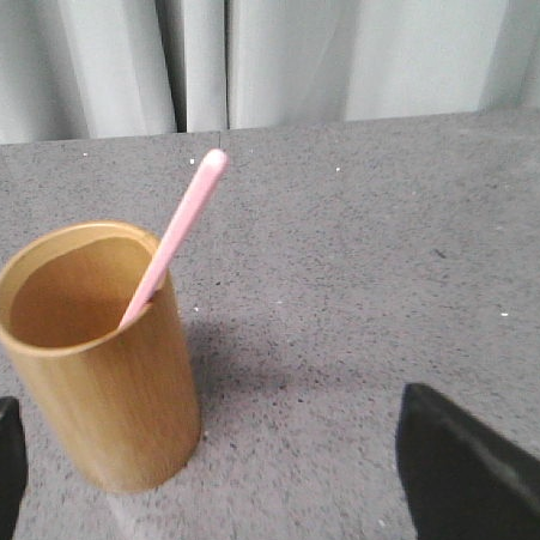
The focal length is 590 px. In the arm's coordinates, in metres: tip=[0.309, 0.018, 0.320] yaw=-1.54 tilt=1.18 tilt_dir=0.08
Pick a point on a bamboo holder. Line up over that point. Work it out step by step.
Bamboo holder: pixel (101, 360)
Going straight down, the gripper lands: below the picture
Offset right in the picture ≈ -0.059 m
Offset up in the picture ≈ 0.089 m
Picture right, in the arm's axes = (cos(yaw), sin(yaw)) = (cos(-1.54), sin(-1.54)) = (0.031, -1.000)
Picture up, in the arm's axes = (-sin(yaw), cos(yaw)) = (1.000, 0.031)
Move = offset right × picture right + offset up × picture up = -0.059 × (0.031, -1.000) + 0.089 × (1.000, 0.031) = (0.087, 0.062) m
Target = tip + move = (0.309, 0.018) + (0.087, 0.062) = (0.396, 0.080) m
Length of the move = √(0.087² + 0.062²) = 0.107 m
Lined up before the move (within 0.02 m)? 0.107 ≥ 0.02, so no
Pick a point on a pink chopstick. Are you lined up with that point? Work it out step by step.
Pink chopstick: pixel (176, 237)
Going straight down, the gripper lands: below the picture
Offset right in the picture ≈ -0.017 m
Offset up in the picture ≈ 0.098 m
Picture right, in the arm's axes = (cos(yaw), sin(yaw)) = (cos(-1.54), sin(-1.54)) = (0.031, -1.000)
Picture up, in the arm's axes = (-sin(yaw), cos(yaw)) = (1.000, 0.031)
Move = offset right × picture right + offset up × picture up = -0.017 × (0.031, -1.000) + 0.098 × (1.000, 0.031) = (0.097, 0.020) m
Target = tip + move = (0.309, 0.018) + (0.097, 0.020) = (0.406, 0.038) m
Length of the move = √(0.097² + 0.020²) = 0.099 m
Lined up (within 0.02 m)? 0.099 ≥ 0.02, so no
